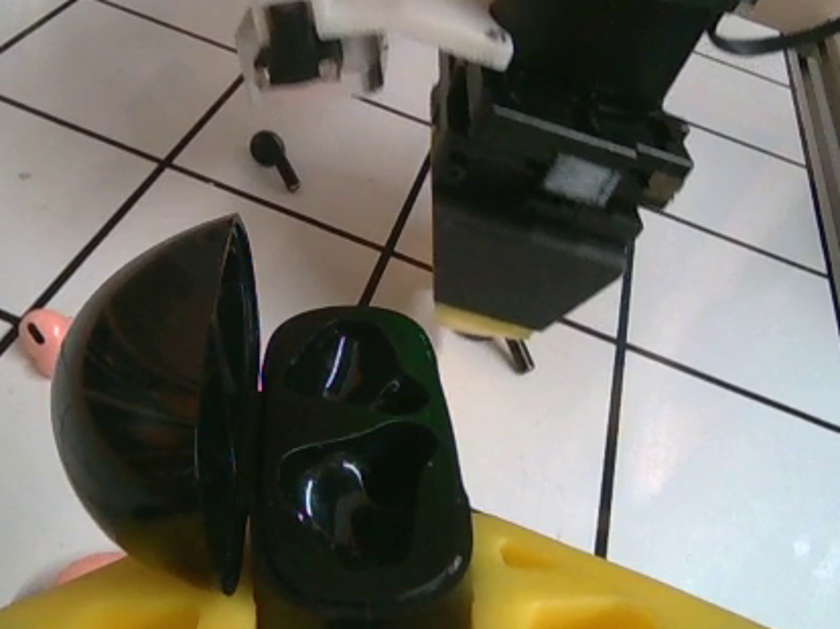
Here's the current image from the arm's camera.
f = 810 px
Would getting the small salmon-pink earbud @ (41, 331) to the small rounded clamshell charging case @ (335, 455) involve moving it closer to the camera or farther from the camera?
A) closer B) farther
A
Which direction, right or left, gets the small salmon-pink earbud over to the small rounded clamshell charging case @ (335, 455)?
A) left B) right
B
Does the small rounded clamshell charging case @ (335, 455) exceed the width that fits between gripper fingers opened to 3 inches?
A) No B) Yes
A
